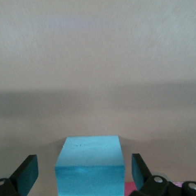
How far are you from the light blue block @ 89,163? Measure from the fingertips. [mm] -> approximately 29 mm
